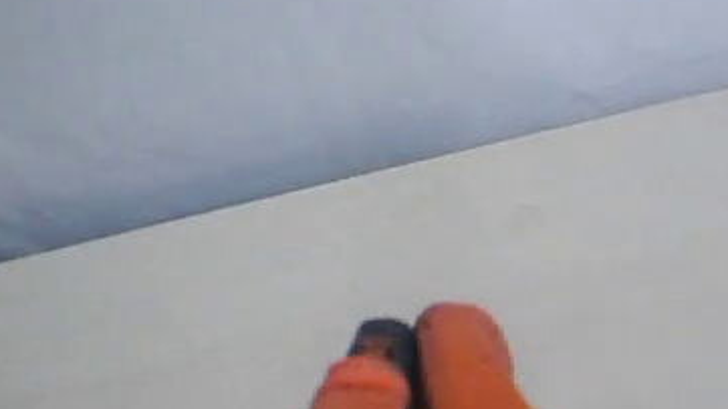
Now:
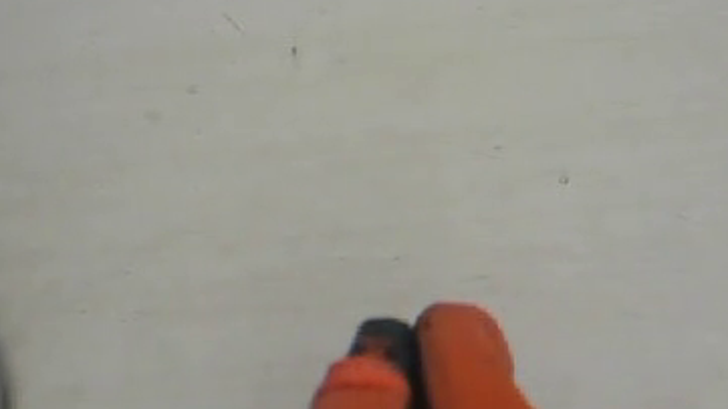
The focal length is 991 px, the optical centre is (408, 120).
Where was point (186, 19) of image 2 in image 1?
[332, 291]
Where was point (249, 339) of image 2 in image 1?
out of view
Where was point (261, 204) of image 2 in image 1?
out of view
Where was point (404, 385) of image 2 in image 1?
on the gripper
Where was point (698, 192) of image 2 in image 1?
out of view
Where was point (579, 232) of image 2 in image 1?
out of view
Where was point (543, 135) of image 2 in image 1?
out of view
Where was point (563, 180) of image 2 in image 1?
out of view
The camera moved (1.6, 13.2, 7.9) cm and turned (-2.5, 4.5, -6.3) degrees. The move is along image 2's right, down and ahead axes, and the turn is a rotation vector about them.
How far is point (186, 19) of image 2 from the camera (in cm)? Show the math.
Match in image 1: (332, 291)
Lens distortion: small
With the camera's turn undone = (332, 291) rotated by (2.5, -4.5, 6.3) degrees = (238, 235)
Shift in y = 235 − 19 = 216 px
Pixels from centre = 235 − 120 = 115 px
Depth = (focal length × move down − pixels from centre × move ahead) / shift = (991 × 13.2 − 115 × 7.9) / 216 = (13081.2 − 908.5) / 216 = 12172.7 / 216 = 56.4 cm
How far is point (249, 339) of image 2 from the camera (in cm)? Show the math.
Match in image 1: out of view, so can't triangulate
Depth ≈ 35.8 cm
